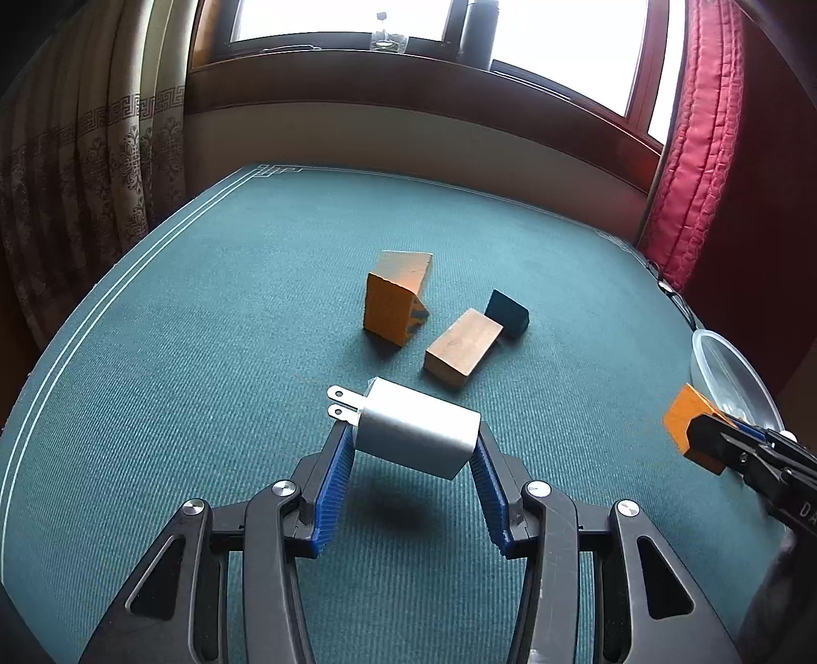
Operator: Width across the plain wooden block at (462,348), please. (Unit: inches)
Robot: Just about 1.1 in.
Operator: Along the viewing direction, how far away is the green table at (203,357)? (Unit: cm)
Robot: It's roughly 15.7 cm from the lens.
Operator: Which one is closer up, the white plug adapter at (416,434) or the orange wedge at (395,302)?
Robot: The white plug adapter sits closer.
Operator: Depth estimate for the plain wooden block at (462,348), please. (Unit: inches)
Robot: Around 7.2 in.
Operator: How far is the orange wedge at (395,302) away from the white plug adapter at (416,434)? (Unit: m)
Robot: I get 0.089 m.
